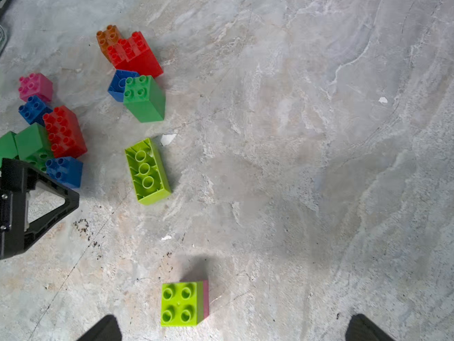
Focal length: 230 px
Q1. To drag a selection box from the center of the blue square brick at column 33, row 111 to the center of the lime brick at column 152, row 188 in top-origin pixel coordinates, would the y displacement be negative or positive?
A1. positive

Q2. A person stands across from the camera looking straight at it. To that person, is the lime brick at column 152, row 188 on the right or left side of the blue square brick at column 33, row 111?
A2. left

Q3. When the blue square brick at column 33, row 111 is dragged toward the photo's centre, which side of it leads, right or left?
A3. right

